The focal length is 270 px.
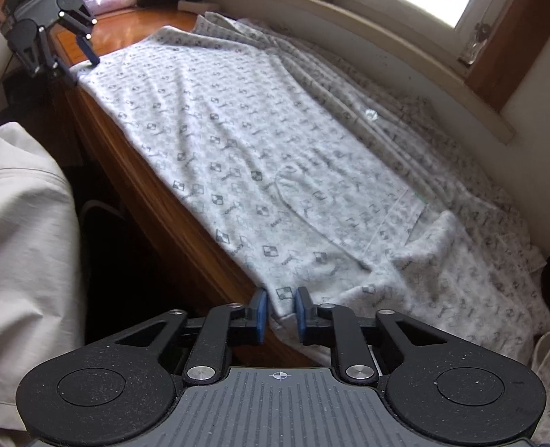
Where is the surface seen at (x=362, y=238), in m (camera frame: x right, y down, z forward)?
(0.067, 0.012, 0.199)

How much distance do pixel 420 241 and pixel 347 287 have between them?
3.53 inches

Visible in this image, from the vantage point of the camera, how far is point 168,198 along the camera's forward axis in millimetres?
185

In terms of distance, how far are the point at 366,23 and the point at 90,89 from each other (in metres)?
0.408

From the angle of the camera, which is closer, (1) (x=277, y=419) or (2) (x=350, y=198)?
(1) (x=277, y=419)

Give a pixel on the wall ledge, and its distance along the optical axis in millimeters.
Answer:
(403, 56), 323 millimeters

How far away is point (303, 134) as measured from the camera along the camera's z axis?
10.24 inches

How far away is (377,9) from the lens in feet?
1.273

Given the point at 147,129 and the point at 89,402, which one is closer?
the point at 89,402

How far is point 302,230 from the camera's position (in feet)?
0.624

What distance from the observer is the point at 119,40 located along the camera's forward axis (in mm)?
333

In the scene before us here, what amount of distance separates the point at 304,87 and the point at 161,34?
0.261 meters

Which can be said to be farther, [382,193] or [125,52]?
[125,52]

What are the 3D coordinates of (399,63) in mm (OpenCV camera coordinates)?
(208, -271, 361)

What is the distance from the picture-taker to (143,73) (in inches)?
10.70

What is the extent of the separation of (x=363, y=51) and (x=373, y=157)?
271 mm

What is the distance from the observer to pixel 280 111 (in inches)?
10.87

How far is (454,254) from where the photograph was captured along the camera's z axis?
21.0 centimetres
